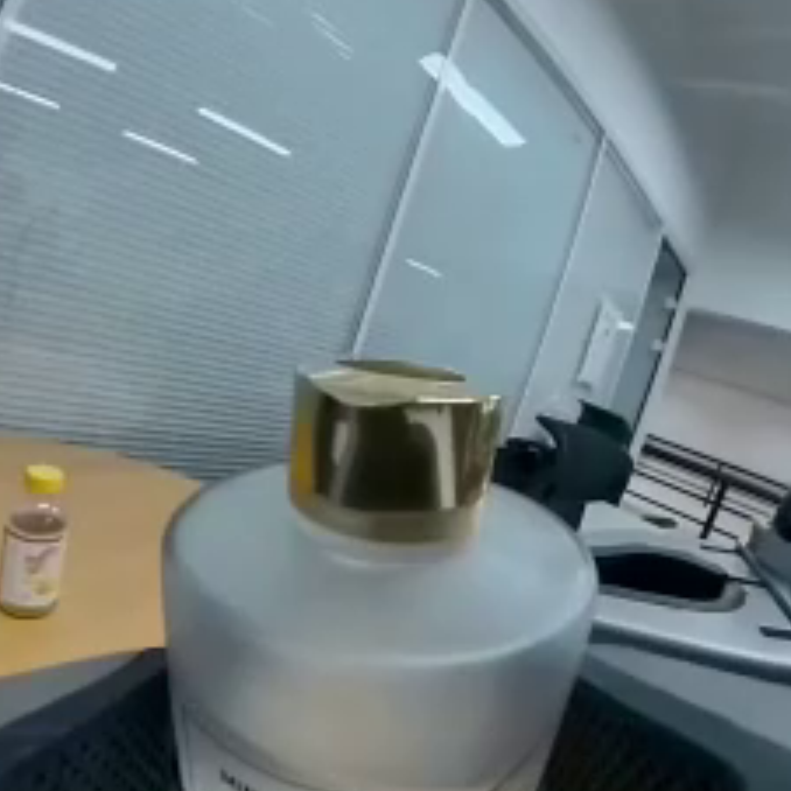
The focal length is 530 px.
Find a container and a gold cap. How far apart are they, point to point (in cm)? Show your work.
Container: at (379, 621), depth ~ 6.0 cm
Gold cap: at (393, 449), depth ~ 6.2 cm
Gap in the image plane ~ 2.0 cm
Depth gap = 6.2 - 6.0 = 0.2 cm
Straight-line distance = sqrt(gap in the image plane**2 + depth gap**2) = sqrt(2.0**2 + 0.2**2) = 2.0 cm
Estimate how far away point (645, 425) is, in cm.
385.6
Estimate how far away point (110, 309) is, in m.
1.063
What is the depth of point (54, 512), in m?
0.517
